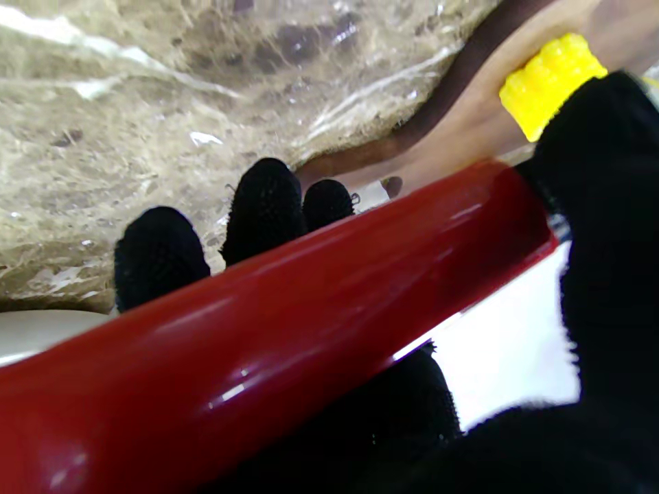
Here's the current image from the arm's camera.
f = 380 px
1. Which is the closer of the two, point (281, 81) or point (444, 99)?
Point (281, 81).
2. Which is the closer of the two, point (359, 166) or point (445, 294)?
Point (445, 294).
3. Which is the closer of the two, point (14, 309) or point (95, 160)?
Point (95, 160).
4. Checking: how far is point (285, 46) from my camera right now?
Approx. 12.9 cm.
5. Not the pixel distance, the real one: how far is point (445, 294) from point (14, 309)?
Approx. 22.5 cm.
